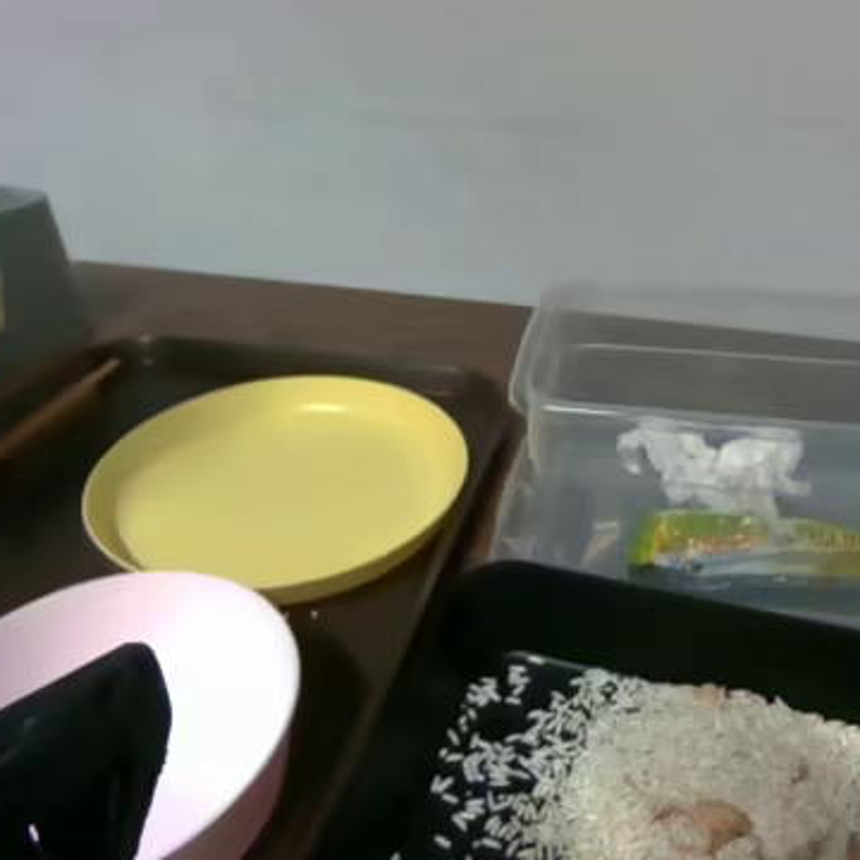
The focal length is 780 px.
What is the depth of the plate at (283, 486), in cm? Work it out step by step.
Physical size ≈ 17.9 cm
Edge pixels: (87, 489), (459, 489)
Size in pixels = 459 - 87 = 372 px
Distance from the camera = focal length * physical size / size in pixels = 780 * 17.9 / 372 = 37.5 cm
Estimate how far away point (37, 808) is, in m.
0.074
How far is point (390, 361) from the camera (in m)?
0.512
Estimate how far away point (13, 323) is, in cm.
51.7
